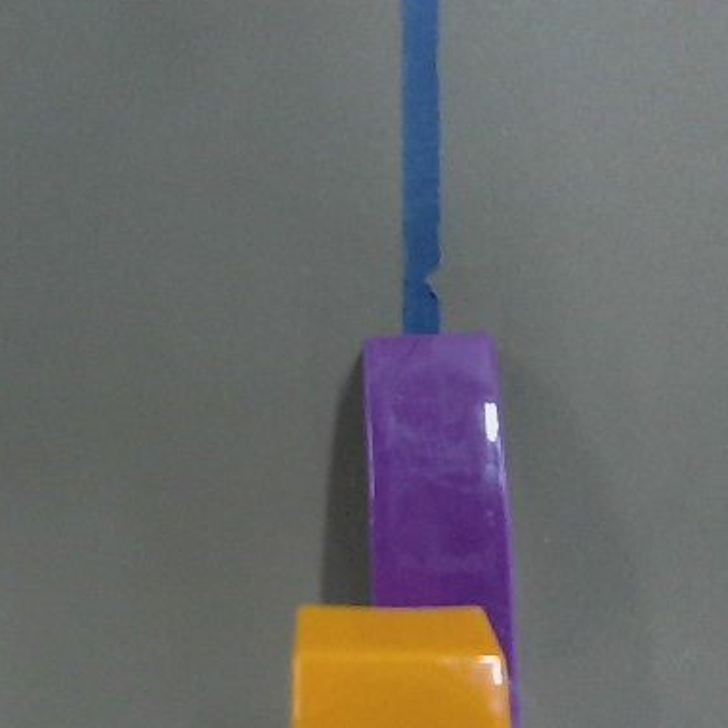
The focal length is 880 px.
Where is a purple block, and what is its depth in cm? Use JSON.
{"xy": [440, 514], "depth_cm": 19.4}
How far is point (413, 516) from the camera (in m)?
0.20
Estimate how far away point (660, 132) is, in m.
0.23
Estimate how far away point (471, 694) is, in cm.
12.8
